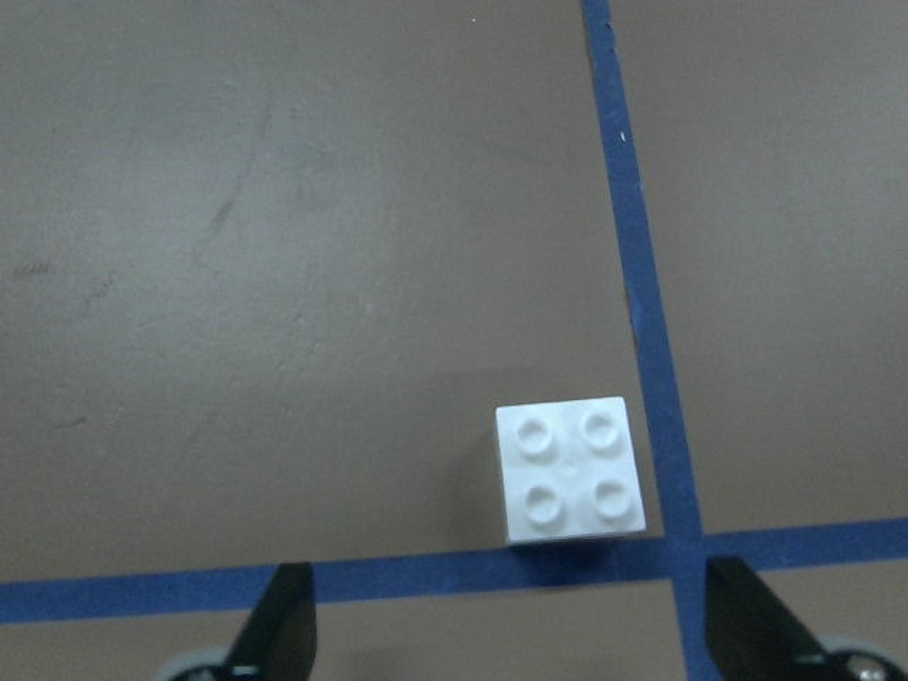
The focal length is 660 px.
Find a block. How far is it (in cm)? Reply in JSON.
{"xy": [565, 453], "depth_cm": 15.8}
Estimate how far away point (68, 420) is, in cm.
18.3
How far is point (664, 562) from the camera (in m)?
0.168
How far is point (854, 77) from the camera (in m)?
0.217
